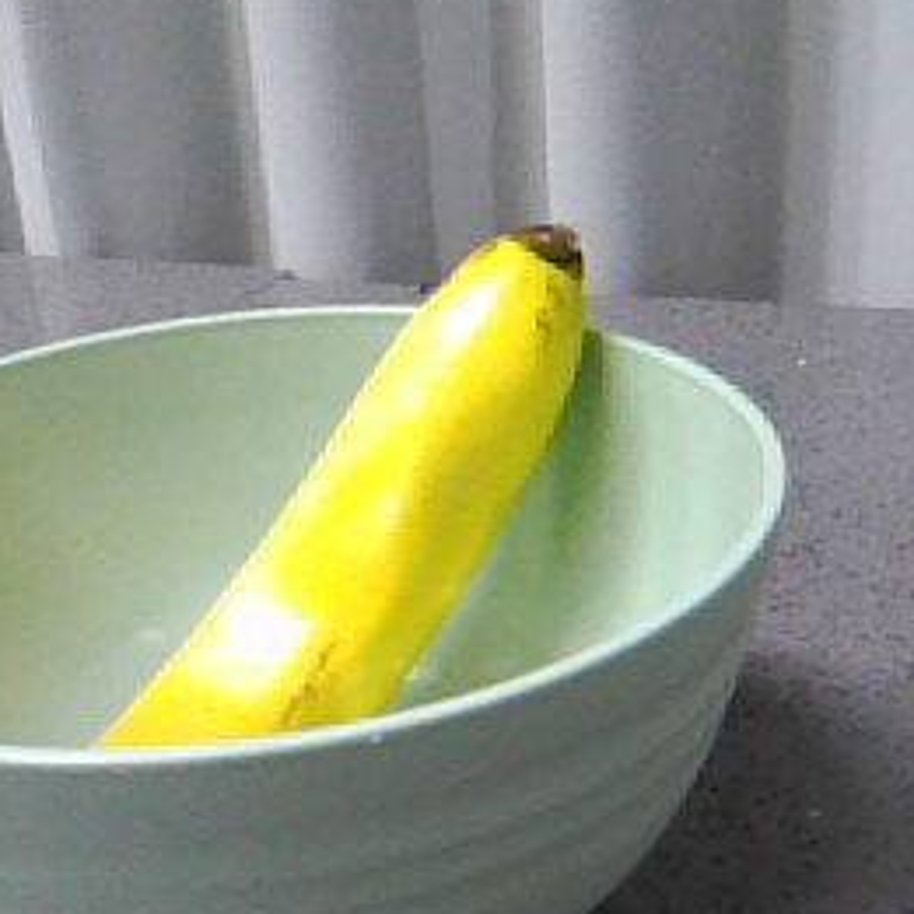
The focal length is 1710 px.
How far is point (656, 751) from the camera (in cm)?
26.7
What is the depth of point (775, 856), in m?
0.359
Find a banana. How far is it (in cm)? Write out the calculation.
Position in the image: (369, 555)
Endpoints: (310, 469), (466, 583)
Apparent span = √((466 - 310)² + (583 - 469)²) = 193 px
Actual span ≈ 4.0 cm
Depth = focal length × actual span / apparent span = 1710 × 4.0 / 193 = 35.4 cm
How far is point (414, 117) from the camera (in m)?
0.752
